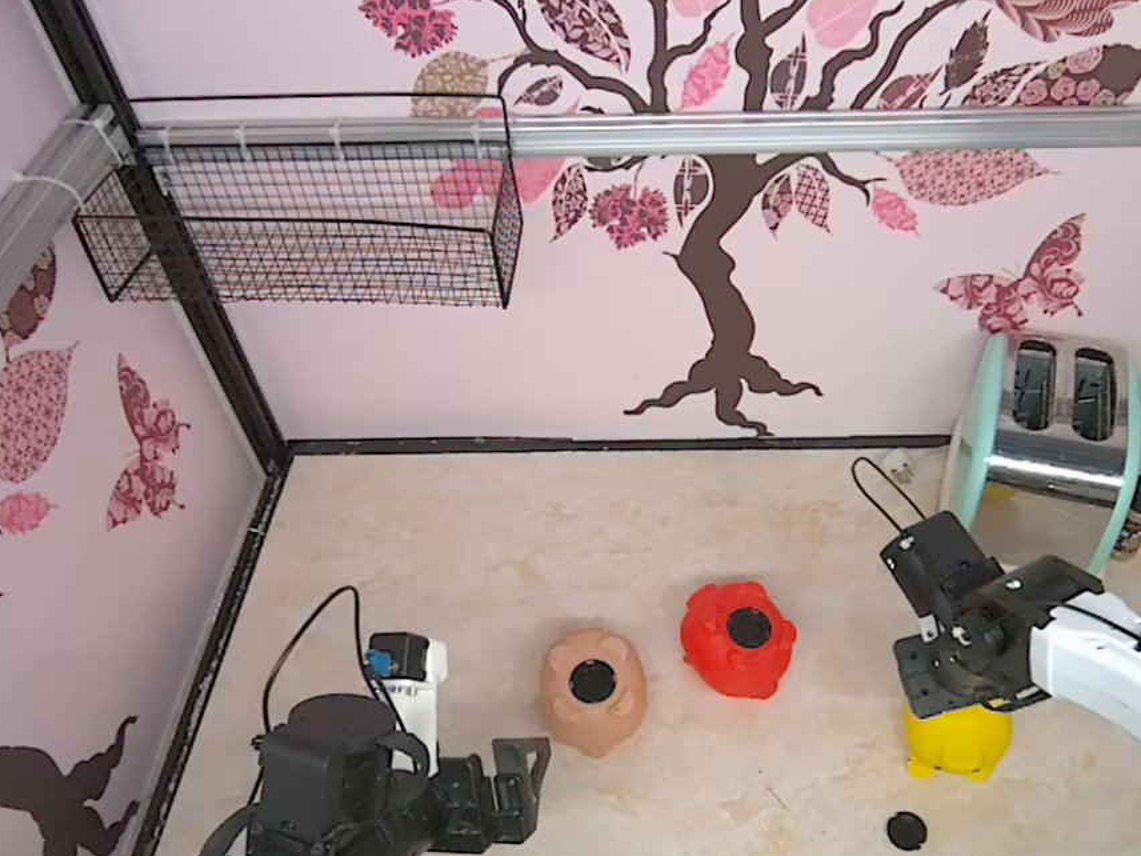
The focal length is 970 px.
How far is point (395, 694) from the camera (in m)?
0.62
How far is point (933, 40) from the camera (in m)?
0.90
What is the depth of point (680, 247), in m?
1.08
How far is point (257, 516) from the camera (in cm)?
122.5
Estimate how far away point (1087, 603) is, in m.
0.61
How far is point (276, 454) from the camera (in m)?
1.23
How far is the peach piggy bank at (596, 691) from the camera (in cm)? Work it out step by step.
Edges: (596, 626), (596, 756)
Physical span ≈ 12.9 cm
Span in the image = 756 - 626 = 130 px
Depth = focal length * physical span / span in the image = 970 * 12.9 / 130 = 96.3 cm
